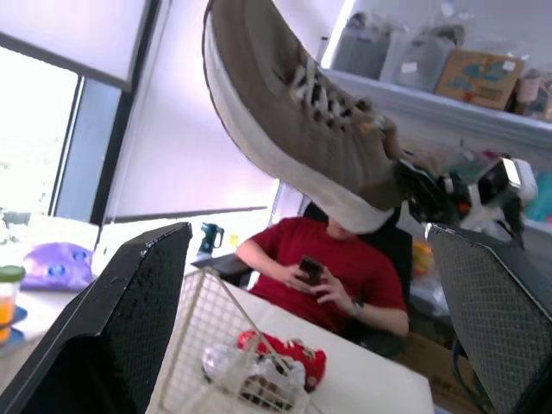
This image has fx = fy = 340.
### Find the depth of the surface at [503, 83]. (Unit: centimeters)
121.8 cm from the camera.

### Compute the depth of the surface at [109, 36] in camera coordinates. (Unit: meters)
Estimated at 0.922 m.

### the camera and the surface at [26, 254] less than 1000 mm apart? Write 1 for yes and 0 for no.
1

